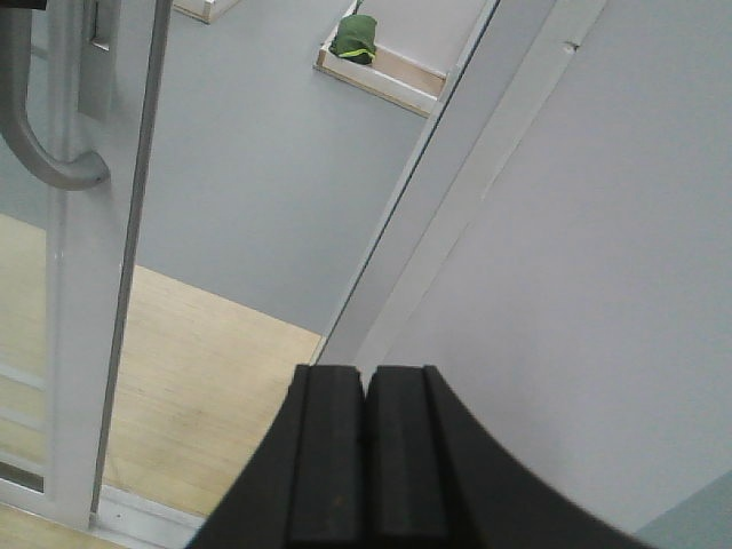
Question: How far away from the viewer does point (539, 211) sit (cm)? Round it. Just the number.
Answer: 46

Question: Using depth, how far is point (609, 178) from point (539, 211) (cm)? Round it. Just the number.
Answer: 6

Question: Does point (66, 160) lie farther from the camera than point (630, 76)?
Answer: Yep.

